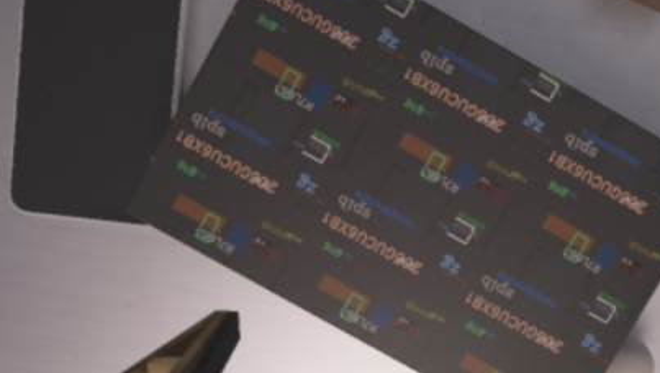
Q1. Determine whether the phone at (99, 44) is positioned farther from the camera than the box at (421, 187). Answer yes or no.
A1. yes

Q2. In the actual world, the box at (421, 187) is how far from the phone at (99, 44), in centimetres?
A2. ~16.0 centimetres

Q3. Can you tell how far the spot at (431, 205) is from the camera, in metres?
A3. Its depth is about 0.247 metres.

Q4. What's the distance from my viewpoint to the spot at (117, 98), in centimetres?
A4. That's 30.8 centimetres.

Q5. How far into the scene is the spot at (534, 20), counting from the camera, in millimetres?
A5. Close to 283 millimetres.

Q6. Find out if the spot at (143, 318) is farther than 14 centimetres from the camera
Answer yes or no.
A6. yes

